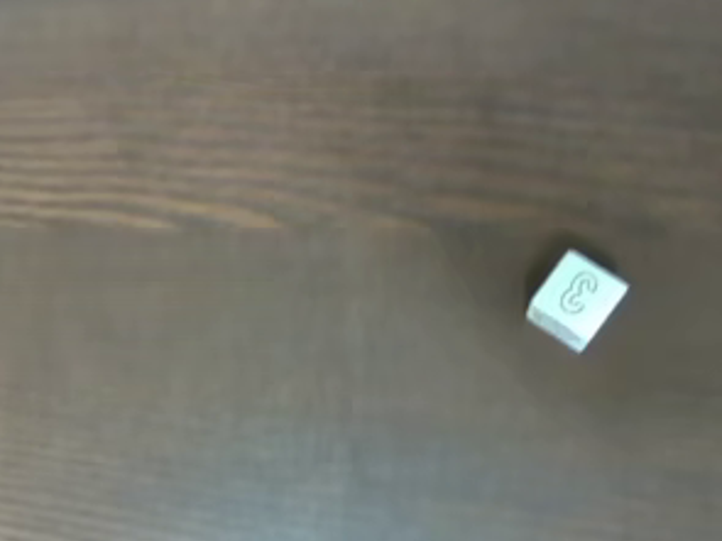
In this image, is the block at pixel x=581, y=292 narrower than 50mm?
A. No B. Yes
B. Yes

